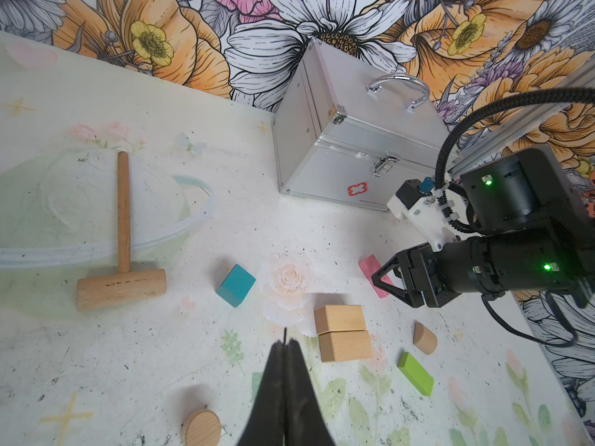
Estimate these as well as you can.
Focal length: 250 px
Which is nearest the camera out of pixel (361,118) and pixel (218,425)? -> pixel (218,425)
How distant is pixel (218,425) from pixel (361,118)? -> 0.334 m
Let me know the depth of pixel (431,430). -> 0.350 m
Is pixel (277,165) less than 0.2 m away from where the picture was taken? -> no
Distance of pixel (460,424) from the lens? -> 0.377 m
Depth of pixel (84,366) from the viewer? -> 0.216 m
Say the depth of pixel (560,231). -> 0.225 m
